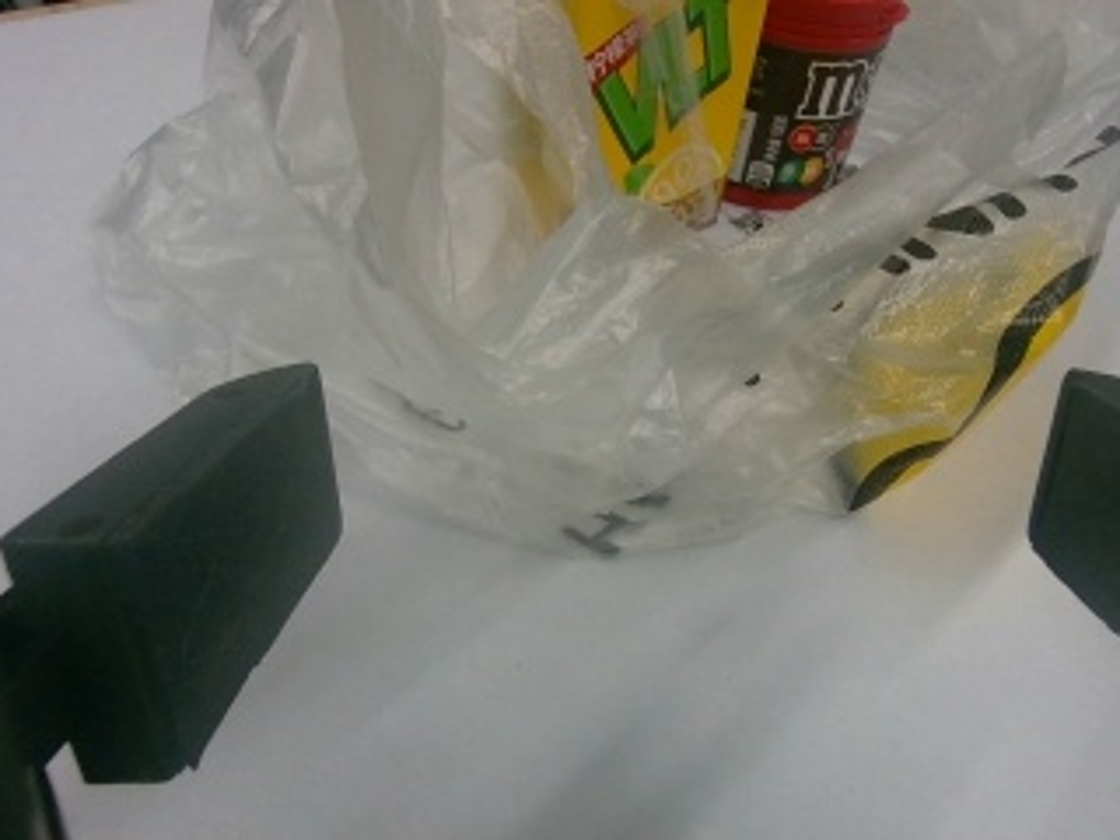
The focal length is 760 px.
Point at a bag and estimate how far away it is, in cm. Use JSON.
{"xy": [635, 383], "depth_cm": 15.2}
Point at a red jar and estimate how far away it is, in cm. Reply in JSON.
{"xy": [827, 36], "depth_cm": 23.2}
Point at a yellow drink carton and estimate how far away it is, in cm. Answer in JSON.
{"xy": [666, 47], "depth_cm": 20.5}
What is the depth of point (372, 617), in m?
0.16
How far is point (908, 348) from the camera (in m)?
0.17
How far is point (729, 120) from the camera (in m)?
0.24
